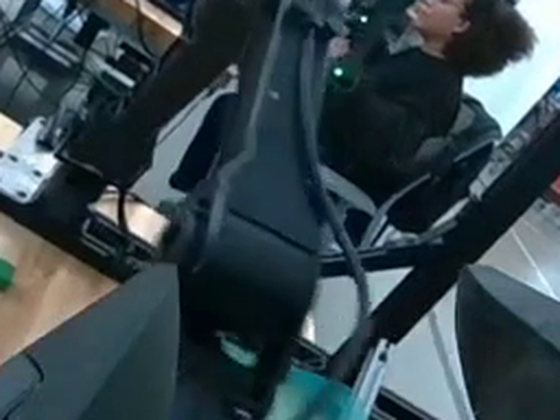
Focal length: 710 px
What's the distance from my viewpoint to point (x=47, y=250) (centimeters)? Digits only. 72.0
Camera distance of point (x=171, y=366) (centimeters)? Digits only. 9.8
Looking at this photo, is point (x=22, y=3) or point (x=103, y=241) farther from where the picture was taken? point (x=22, y=3)
